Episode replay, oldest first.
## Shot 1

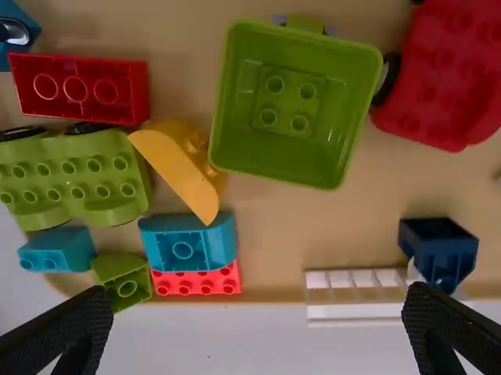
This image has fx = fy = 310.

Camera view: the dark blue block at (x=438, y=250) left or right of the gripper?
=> Right
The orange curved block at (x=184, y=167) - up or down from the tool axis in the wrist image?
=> Up
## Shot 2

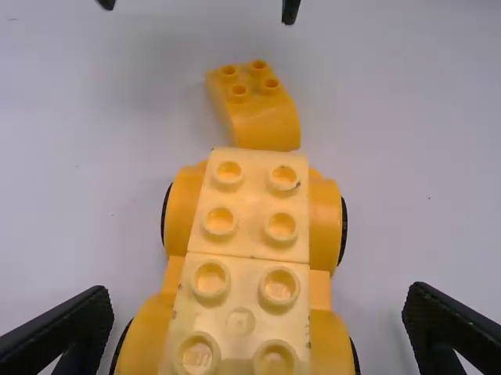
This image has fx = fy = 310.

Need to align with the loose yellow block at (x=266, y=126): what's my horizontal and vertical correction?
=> 0.1 in right / 1.5 in up
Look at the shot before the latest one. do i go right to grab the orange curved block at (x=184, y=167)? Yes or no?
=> No
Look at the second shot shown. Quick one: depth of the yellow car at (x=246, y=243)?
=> 3.1 in
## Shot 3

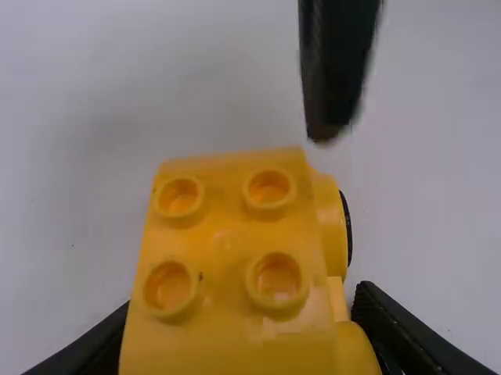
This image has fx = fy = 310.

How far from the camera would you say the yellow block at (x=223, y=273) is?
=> 2.0 in
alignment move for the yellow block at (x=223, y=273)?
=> 0.2 in left / 1.5 in up
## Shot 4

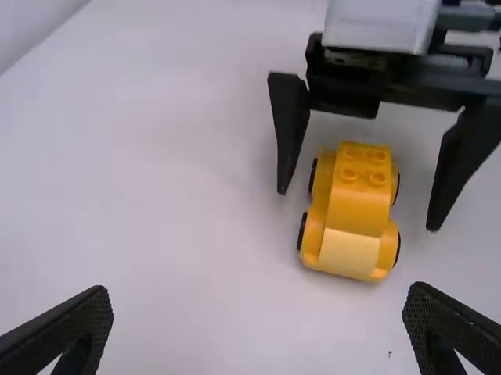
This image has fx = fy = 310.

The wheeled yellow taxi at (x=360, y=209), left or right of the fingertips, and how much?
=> 2.2 in right
